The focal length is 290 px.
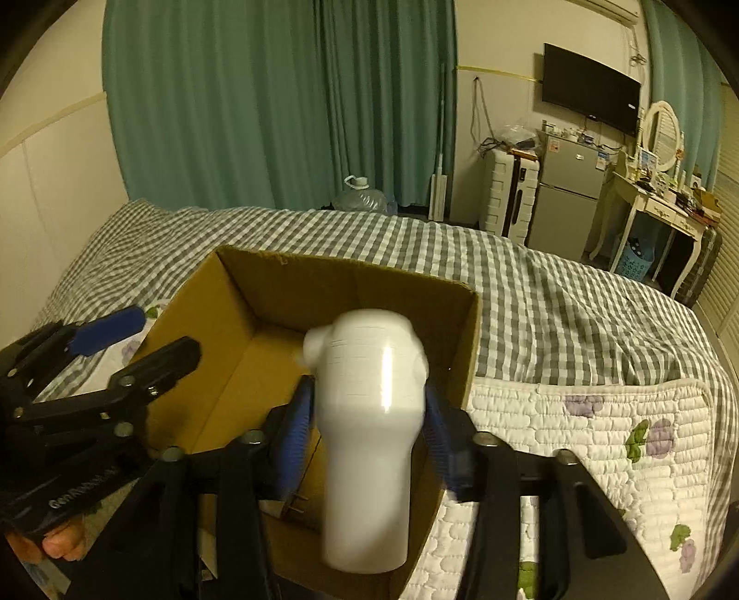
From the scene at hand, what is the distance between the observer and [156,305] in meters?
0.318

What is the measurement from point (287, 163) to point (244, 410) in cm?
164.2

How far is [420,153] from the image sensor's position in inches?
71.93

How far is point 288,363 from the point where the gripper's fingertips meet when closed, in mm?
166

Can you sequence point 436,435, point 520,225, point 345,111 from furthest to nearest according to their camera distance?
point 345,111 > point 520,225 > point 436,435

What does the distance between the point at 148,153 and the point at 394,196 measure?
178.5 centimetres

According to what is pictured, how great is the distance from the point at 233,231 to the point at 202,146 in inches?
35.09

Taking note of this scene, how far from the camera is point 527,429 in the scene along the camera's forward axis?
0.691 ft

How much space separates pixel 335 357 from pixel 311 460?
0.506 feet

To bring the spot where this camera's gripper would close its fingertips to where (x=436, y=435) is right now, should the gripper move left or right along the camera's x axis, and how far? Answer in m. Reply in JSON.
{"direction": "right", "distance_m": 0.020}

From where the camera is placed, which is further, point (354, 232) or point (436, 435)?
point (354, 232)

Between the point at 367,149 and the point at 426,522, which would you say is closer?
the point at 426,522

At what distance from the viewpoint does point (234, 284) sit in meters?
0.251

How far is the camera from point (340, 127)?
5.947ft

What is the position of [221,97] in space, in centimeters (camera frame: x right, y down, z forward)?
(-66.6, -96.1, 88.6)

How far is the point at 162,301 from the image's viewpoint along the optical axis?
0.324 m

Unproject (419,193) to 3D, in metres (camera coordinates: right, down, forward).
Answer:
(0.390, -0.905, 2.047)

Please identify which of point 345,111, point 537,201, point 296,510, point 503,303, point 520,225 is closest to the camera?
point 296,510

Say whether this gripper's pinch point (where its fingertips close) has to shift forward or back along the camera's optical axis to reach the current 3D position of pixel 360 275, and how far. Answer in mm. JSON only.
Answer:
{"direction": "forward", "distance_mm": 70}

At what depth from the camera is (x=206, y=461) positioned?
0.214 feet

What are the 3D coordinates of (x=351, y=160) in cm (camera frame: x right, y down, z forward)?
(-13.9, -116.9, 200.2)

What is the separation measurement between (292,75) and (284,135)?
0.431 m

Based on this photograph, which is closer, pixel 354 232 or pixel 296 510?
pixel 296 510

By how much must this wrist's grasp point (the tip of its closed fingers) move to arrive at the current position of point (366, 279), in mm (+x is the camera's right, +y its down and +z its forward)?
(-3, -58, 71)

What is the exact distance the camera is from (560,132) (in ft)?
3.672

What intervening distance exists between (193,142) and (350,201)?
0.880 m

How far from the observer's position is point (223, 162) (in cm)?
106.8
